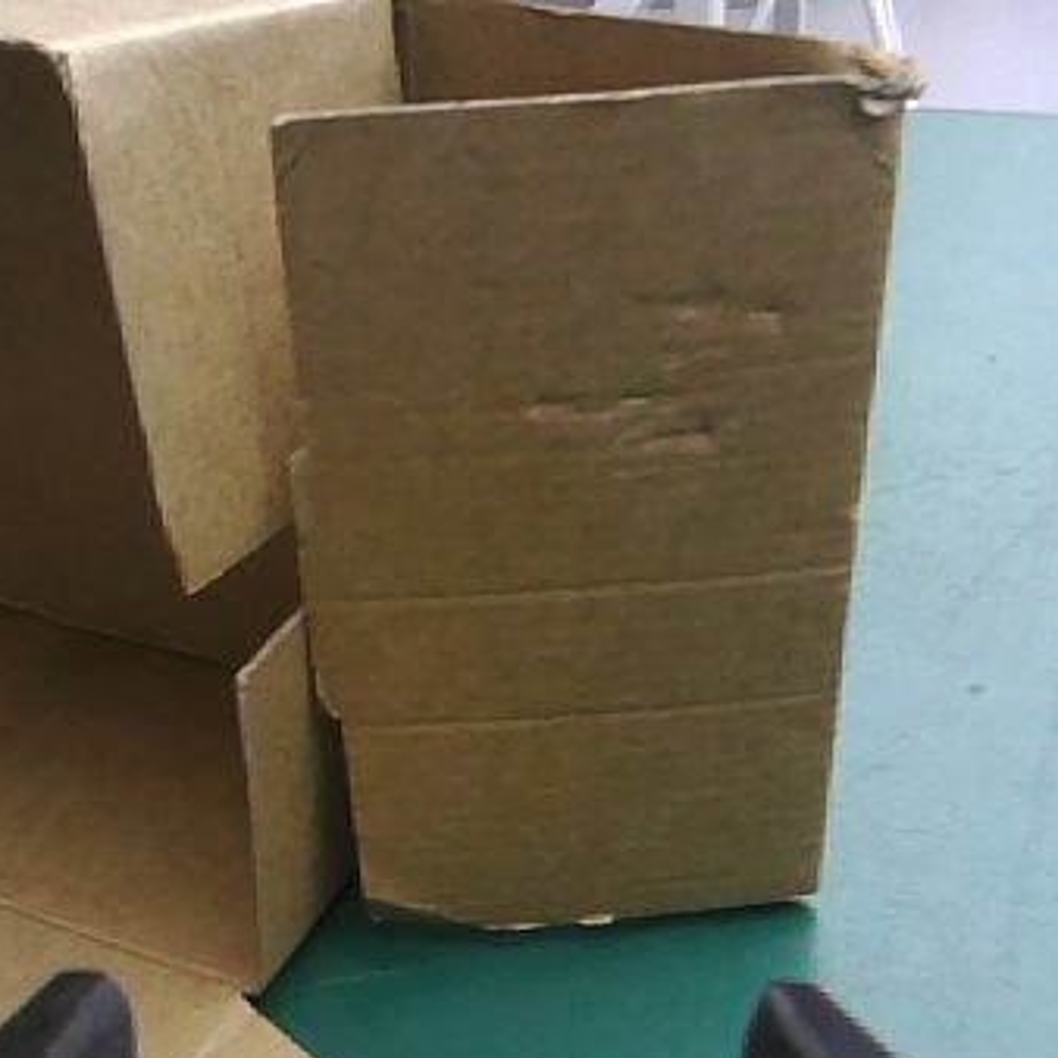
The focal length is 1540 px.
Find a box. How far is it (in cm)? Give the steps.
Location: (590, 267)
Edges: (305, 440), (855, 506)
Size in pixels = sqrt((855 - 305)^2 + (506 - 440)^2) = 554 px
Physical size ≈ 10.2 cm
Depth = focal length * physical size / size in pixels = 1540 * 10.2 / 554 = 28.4 cm
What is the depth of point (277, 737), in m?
0.312
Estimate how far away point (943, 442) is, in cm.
48.1
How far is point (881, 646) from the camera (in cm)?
41.0
